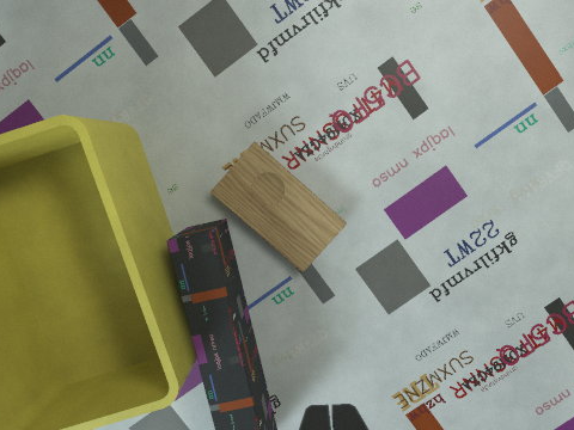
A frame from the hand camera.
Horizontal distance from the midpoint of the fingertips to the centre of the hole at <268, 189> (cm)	4.5
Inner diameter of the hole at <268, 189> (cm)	2.3
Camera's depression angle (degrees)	83
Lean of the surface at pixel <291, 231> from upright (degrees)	90
